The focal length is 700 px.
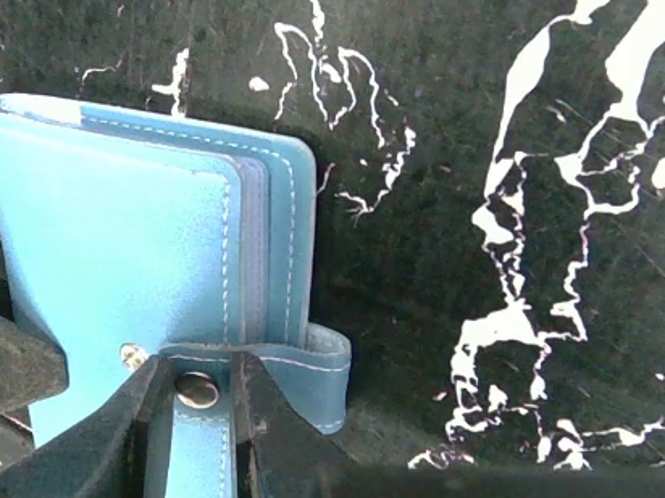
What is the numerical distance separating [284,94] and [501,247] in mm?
50

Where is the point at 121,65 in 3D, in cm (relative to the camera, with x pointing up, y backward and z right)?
(4.0, -14.8, -4.6)

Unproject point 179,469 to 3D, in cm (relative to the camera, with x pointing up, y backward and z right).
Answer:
(-5.4, -16.5, -3.7)

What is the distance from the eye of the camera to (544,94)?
0.393 feet

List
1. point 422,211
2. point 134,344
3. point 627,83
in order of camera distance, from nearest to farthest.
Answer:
1. point 627,83
2. point 422,211
3. point 134,344

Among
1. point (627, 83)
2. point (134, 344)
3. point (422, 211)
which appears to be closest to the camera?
point (627, 83)

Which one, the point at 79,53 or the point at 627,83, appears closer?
the point at 627,83

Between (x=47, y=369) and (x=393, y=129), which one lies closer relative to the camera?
(x=393, y=129)

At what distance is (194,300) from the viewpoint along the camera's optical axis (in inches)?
5.70

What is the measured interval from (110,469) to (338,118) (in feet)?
0.258

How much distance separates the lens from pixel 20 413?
0.717ft

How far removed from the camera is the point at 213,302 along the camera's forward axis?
0.469 ft

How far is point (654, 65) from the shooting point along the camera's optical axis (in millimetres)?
113

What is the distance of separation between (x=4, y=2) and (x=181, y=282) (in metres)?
0.077

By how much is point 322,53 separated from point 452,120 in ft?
0.087

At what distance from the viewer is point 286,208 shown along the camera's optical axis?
0.455 feet

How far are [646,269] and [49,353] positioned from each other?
0.128 metres

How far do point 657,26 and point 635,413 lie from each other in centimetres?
6.8

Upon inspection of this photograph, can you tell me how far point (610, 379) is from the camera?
0.443 feet

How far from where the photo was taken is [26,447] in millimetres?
231

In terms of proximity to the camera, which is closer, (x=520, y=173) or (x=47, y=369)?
(x=520, y=173)

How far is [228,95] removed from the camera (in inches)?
5.57

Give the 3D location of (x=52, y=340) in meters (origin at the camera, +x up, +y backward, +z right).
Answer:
(-0.023, -0.166, -0.070)
